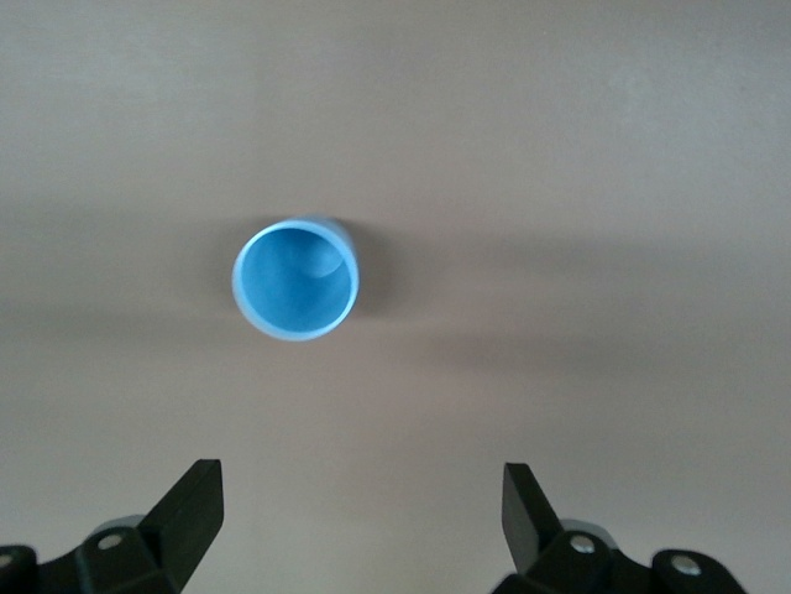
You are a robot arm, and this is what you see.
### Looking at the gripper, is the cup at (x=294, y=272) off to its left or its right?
Left

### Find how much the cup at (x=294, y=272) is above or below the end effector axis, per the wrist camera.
Up 2.1 inches

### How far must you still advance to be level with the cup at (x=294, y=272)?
9.7 inches

